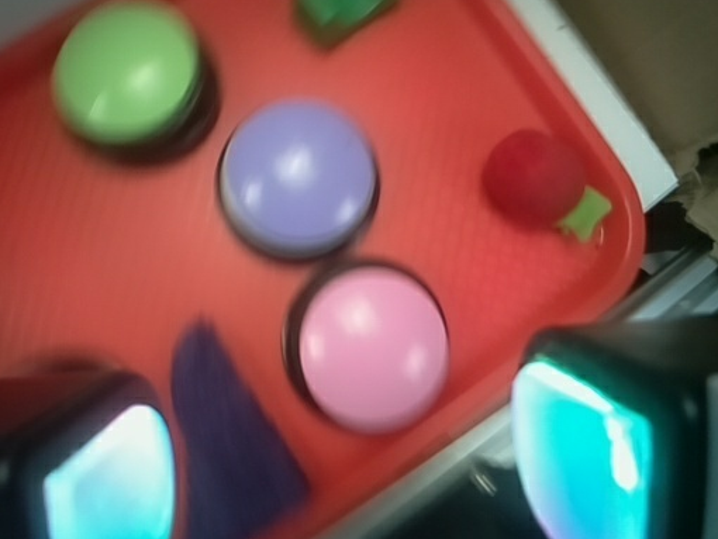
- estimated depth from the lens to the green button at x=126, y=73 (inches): 9.4
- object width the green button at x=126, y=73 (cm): 7.8
